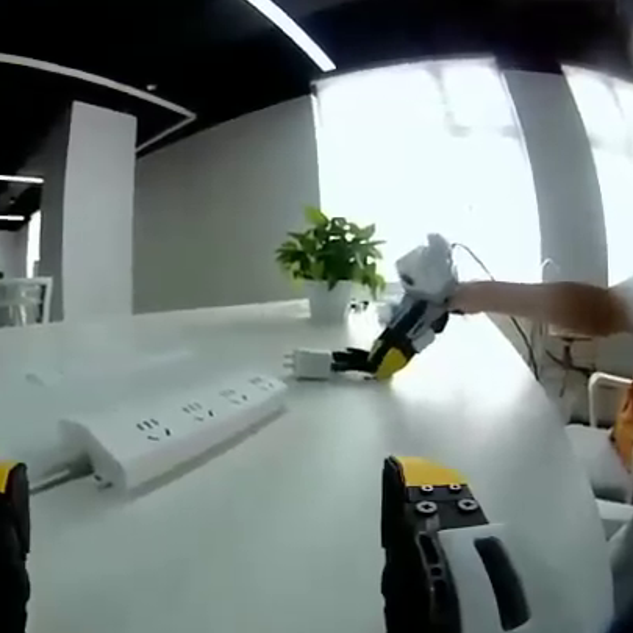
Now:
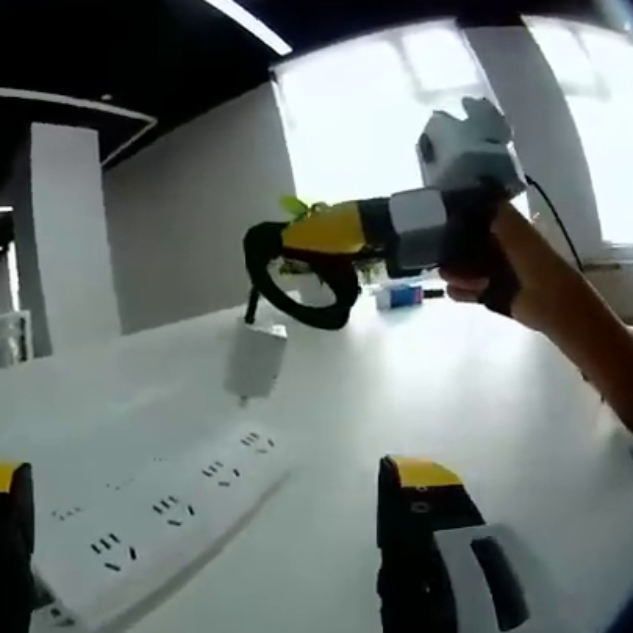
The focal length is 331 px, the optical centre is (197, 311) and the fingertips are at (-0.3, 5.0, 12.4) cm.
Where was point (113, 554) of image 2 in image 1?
[154, 431]
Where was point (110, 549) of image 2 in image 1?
[151, 428]
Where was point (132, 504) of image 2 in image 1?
[168, 403]
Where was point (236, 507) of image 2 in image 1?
[235, 425]
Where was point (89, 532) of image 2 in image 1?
[135, 416]
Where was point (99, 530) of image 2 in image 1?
[143, 416]
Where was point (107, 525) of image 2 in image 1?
[149, 414]
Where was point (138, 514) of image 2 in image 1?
[173, 410]
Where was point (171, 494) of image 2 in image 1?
[196, 401]
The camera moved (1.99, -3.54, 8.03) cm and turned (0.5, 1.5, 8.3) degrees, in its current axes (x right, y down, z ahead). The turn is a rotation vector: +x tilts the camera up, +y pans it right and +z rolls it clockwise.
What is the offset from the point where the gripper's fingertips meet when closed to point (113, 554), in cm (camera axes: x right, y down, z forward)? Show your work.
Same point in image 1: (154, 431)
Lens distortion: too large to triangulate
Depth by eye: about 13.1 cm
Right of the camera: about -4.3 cm
Down from the camera: about 12.3 cm
Offset = (right, down, depth) - fingertips = (-4.3, 12.3, 13.1) - (-0.3, 5.0, 12.4) = (-4.0, 7.3, 0.7) cm
Between the fingers? no
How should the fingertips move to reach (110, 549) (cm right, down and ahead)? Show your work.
Same point in image 1: (151, 428)
Lens distortion: too large to triangulate
Depth by eye: about 13.3 cm
Right of the camera: about -4.5 cm
Down from the camera: about 12.2 cm
Offset = (right, down, depth) - fingertips = (-4.5, 12.2, 13.3) - (-0.3, 5.0, 12.4) = (-4.2, 7.2, 0.9) cm
Between the fingers? no
